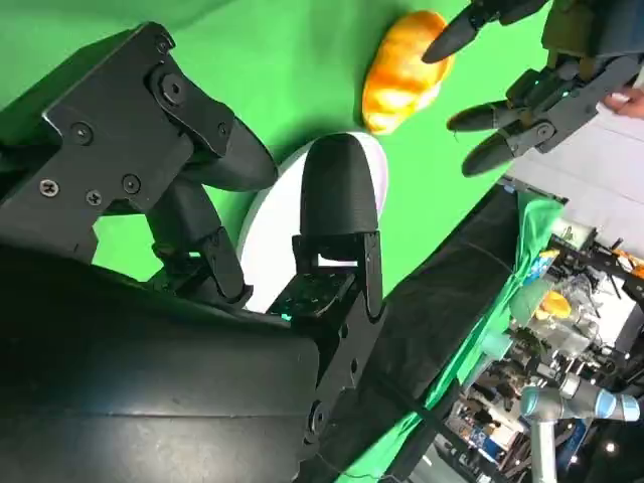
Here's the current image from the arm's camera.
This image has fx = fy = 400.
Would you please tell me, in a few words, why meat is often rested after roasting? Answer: So it keeps its juices
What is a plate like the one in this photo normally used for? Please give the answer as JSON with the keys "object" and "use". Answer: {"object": "plate", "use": "holding or serving food"}
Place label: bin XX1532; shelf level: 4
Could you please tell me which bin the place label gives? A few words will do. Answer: Bin XX1532
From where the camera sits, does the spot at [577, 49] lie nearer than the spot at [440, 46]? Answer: yes
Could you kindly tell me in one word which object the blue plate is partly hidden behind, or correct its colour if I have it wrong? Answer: White
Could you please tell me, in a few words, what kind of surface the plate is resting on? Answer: A bright green tabletop
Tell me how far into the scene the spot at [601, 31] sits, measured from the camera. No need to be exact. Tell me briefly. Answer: About 20 cm from the camera.
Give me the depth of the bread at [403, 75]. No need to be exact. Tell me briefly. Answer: Roughly 30 cm.
